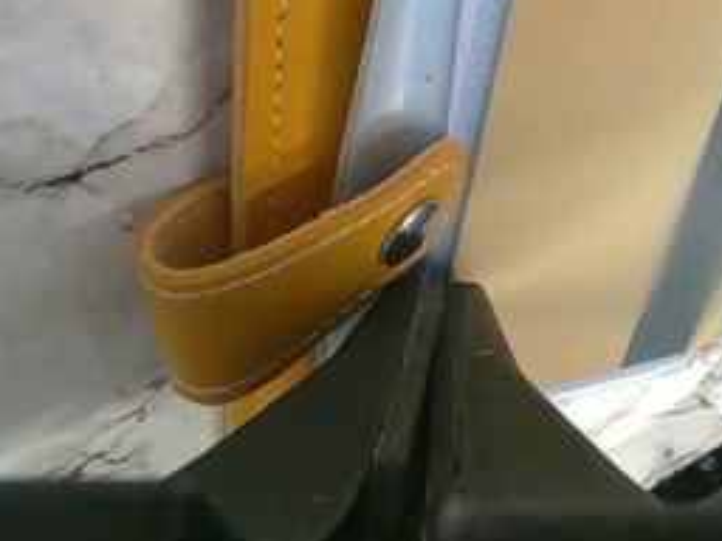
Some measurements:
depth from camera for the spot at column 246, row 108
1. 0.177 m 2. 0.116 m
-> 2. 0.116 m
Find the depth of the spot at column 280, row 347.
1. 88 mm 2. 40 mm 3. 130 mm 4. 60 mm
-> 3. 130 mm
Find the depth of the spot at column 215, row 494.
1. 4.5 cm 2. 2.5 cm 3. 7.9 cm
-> 3. 7.9 cm
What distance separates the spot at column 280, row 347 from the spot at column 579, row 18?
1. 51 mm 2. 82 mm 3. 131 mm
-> 1. 51 mm
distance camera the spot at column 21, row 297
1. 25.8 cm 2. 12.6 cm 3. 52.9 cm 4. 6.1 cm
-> 2. 12.6 cm
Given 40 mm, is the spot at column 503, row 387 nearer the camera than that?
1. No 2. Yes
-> 1. No
